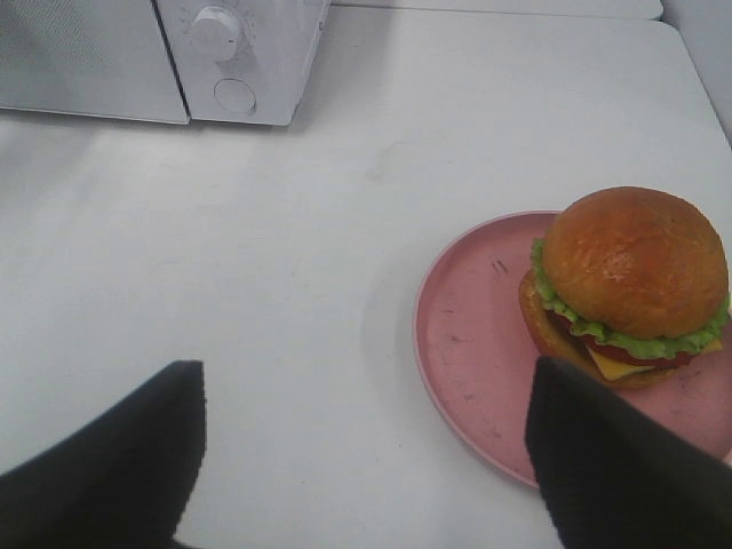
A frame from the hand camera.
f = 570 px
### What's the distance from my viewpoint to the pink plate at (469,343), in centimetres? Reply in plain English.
Approximately 38.2 centimeters.

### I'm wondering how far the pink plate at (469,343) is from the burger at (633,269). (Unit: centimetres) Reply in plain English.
Close to 12.5 centimeters.

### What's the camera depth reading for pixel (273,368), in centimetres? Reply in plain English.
Its depth is about 37.8 centimeters.

